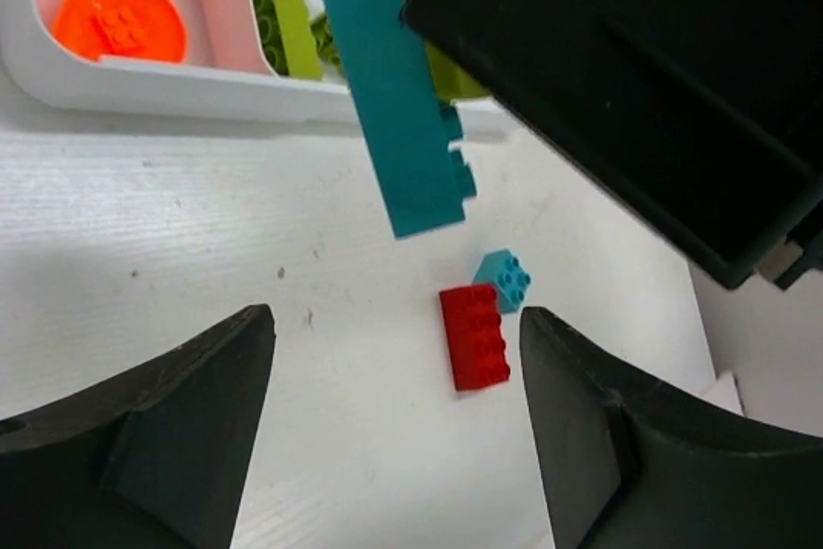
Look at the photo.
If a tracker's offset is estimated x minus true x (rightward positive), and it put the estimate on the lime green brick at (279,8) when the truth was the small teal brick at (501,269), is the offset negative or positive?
negative

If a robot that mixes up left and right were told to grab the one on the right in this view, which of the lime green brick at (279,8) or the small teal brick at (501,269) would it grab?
the lime green brick

